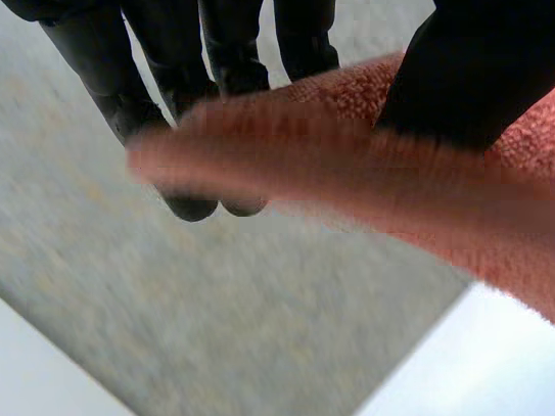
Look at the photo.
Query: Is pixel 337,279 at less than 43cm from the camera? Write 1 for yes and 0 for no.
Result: 0
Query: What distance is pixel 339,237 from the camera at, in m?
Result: 0.703m
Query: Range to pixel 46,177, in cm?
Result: 64.6cm
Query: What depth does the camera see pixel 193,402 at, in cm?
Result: 67.8cm
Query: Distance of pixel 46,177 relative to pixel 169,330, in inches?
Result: 12.4in
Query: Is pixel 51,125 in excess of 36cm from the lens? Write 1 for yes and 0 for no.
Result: 1
